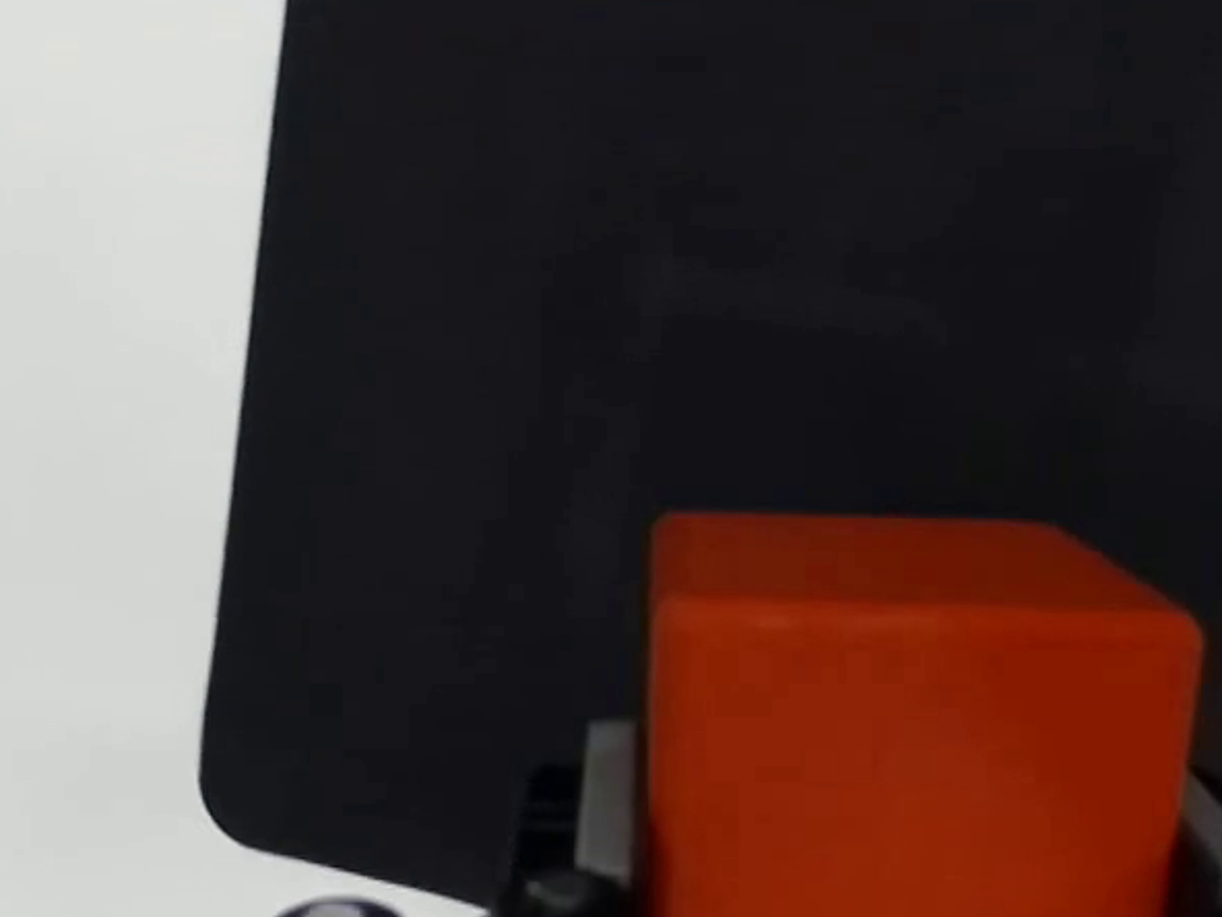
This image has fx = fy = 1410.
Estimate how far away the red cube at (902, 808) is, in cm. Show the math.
Physical size ≈ 5.3 cm
Edge pixels: (644, 799), (1178, 819)
Apparent size = √((1178 - 644)² + (819 - 799)²) = 534 px
Distance from the camera = focal length · physical size / apparent size = 1410 · 5.3 / 534 = 14.0 cm
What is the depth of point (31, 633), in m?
0.378
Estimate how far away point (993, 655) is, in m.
0.138
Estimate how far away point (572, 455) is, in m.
0.343
